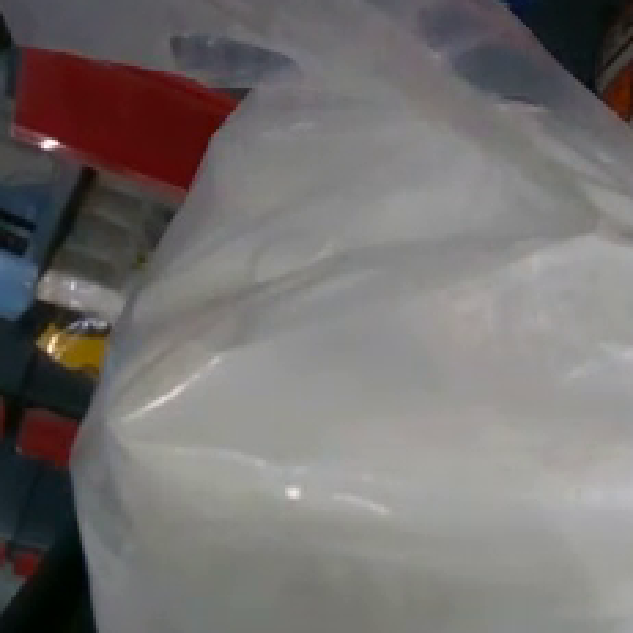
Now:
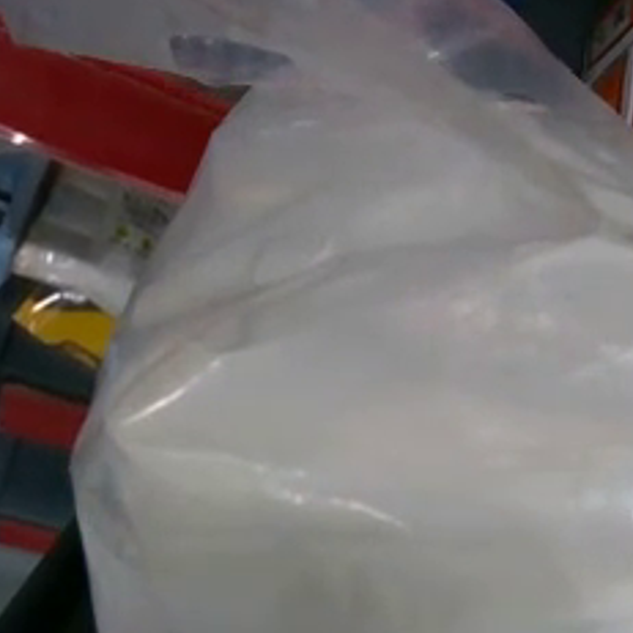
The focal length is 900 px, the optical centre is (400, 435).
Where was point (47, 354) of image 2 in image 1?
[68, 379]
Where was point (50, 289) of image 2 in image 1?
[73, 315]
